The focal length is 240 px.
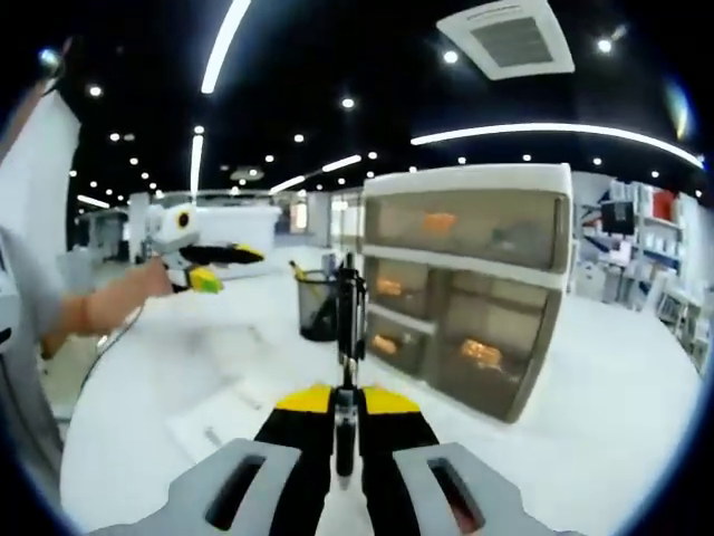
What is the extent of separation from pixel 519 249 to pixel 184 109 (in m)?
3.96

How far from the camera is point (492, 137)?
321.8cm

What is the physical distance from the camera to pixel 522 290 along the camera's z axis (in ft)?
0.48

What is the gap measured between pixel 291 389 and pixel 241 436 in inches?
3.67

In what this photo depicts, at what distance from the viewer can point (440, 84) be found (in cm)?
201.9

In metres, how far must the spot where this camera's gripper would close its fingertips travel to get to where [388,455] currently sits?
0.07

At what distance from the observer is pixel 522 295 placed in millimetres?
148

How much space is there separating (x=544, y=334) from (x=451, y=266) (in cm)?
10.4

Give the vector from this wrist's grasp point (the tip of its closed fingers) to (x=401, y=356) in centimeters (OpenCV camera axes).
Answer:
(4.7, 3.8, 13.1)

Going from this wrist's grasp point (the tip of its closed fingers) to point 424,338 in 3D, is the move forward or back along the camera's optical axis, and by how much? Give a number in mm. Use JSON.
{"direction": "forward", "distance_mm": 103}

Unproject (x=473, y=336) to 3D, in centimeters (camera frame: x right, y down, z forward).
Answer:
(10.9, 5.4, 18.5)

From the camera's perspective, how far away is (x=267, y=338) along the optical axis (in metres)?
0.35

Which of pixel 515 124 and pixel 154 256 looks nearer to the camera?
pixel 154 256

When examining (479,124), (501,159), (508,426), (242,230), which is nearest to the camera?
(508,426)

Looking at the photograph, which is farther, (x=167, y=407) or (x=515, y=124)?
(x=515, y=124)

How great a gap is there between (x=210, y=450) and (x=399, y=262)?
0.835ft

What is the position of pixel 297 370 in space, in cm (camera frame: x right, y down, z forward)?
(-6.7, 11.8, 27.5)

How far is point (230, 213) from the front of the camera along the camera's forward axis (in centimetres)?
67.9

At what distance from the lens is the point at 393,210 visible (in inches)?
9.70

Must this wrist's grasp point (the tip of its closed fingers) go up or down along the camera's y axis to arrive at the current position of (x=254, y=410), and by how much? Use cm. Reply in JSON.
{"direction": "down", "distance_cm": 6.9}

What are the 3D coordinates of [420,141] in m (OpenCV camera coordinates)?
(1.277, -2.490, 3.727)

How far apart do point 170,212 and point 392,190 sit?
0.31 metres

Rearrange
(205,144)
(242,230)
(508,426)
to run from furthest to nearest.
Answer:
(205,144)
(242,230)
(508,426)

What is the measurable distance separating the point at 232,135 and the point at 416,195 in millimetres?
4467

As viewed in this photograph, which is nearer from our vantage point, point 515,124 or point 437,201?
point 437,201

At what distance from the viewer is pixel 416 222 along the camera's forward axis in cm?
22.3

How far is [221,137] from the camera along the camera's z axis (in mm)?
3259
